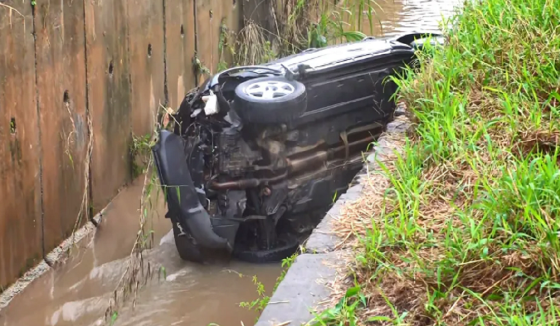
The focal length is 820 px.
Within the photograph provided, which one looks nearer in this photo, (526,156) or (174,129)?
(526,156)

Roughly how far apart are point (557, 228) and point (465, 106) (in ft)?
4.97

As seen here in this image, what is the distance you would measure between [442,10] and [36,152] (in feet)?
27.7

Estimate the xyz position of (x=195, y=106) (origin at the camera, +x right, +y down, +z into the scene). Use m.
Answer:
(-0.59, -0.39, 5.66)

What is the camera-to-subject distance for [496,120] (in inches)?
163

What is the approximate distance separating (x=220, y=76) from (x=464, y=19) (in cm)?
171

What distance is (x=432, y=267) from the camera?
121 inches

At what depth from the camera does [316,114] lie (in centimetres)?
565

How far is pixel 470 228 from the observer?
3186 mm

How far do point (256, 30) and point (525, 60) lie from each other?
4.74 metres

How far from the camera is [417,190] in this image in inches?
144

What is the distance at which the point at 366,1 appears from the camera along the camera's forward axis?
31.1 ft

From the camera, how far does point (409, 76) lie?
16.5 feet

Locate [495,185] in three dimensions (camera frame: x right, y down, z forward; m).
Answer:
(0.92, 0.10, 3.48)

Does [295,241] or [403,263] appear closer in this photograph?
[403,263]

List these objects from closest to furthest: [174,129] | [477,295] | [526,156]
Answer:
[477,295]
[526,156]
[174,129]

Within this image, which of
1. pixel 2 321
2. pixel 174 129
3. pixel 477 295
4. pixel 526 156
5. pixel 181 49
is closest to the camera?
pixel 477 295

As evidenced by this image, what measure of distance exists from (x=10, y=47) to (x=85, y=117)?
1.10m

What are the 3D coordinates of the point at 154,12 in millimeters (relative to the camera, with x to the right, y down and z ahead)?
(-1116, -1338, 7297)

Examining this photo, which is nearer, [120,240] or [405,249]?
[405,249]

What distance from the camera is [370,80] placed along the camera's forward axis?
6016 mm

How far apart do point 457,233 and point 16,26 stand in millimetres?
3192

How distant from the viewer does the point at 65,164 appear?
5724 mm
